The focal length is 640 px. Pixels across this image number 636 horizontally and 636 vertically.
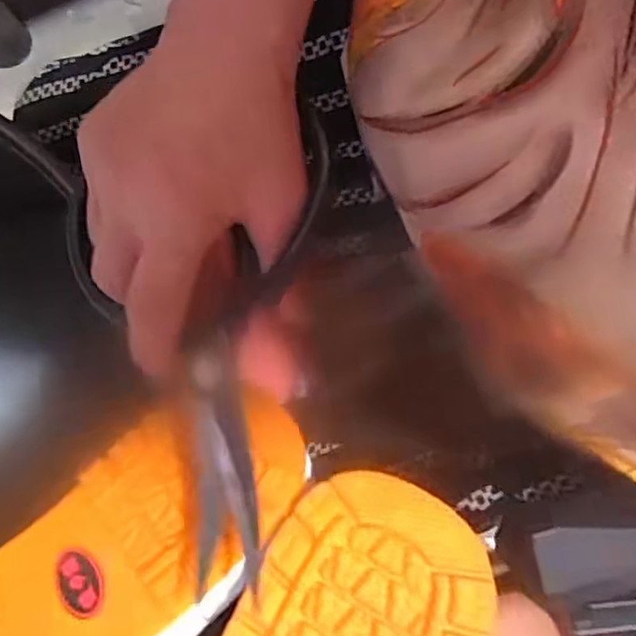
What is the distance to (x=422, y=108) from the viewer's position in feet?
0.771

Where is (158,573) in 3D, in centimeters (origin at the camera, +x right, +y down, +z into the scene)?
(-5.7, 8.5, 22.9)

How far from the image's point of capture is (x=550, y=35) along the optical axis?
19.0 centimetres

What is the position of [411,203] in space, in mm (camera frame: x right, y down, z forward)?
(36, -48, 261)

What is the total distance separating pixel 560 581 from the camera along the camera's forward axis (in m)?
0.276

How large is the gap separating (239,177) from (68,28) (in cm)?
90.3

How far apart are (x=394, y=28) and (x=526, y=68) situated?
57mm

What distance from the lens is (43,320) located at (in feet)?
3.100

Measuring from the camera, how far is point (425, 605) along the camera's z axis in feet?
0.729

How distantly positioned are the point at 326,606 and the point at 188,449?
0.075m

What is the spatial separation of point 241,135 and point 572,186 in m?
0.107

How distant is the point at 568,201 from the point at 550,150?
17mm

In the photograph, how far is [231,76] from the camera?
0.219 metres

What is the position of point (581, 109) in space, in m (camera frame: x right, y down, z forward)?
(0.076, -0.064, 0.197)

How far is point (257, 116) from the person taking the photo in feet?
0.726

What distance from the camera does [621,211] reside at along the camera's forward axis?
201mm

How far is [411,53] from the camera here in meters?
0.229
